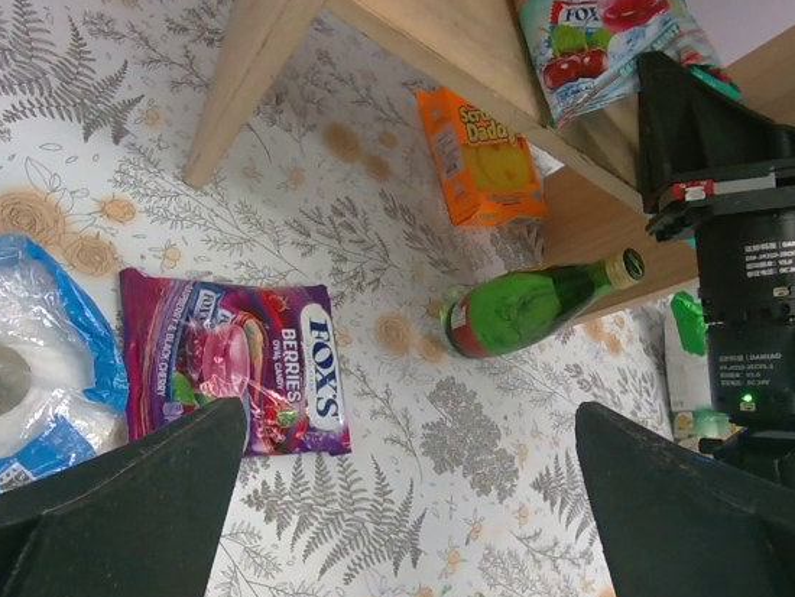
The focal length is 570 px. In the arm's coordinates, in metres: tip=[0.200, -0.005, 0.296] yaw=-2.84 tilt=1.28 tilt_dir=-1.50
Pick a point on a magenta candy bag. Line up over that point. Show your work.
Magenta candy bag: at (201, 341)
Where the gripper would land: (148, 485)
Gap right in the picture ~ 0.012 m
Gap up in the picture ~ 0.090 m
Picture right, in the arm's axes = (cos(yaw), sin(yaw)) = (cos(-2.84), sin(-2.84)) = (-0.955, -0.297)
Picture up, in the arm's axes = (-sin(yaw), cos(yaw)) = (0.297, -0.955)
Move = gap right * picture right + gap up * picture up = 0.012 * (-0.955, -0.297) + 0.090 * (0.297, -0.955) = (0.015, -0.090) m
New position = tip + move = (0.200, -0.005) + (0.015, -0.090) = (0.215, -0.095) m
Length of the move = sqrt(0.015**2 + (-0.090)**2) = 0.091 m
Lined up already (within 0.02 m)? 0.091 >= 0.02, so no
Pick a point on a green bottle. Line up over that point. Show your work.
Green bottle: at (522, 305)
Where the gripper would land: (148, 485)
Gap right in the picture ~ 0.238 m
Gap up in the picture ~ 0.150 m
Picture right, in the arm's axes = (cos(yaw), sin(yaw)) = (cos(-2.84), sin(-2.84)) = (-0.955, -0.297)
Picture up, in the arm's axes = (-sin(yaw), cos(yaw)) = (0.297, -0.955)
Move = gap right * picture right + gap up * picture up = 0.238 * (-0.955, -0.297) + 0.150 * (0.297, -0.955) = (-0.183, -0.214) m
New position = tip + move = (0.200, -0.005) + (-0.183, -0.214) = (0.017, -0.219) m
Length of the move = sqrt((-0.183)**2 + (-0.214)**2) = 0.282 m
Lined up already (within 0.02 m)? 0.282 >= 0.02, so no
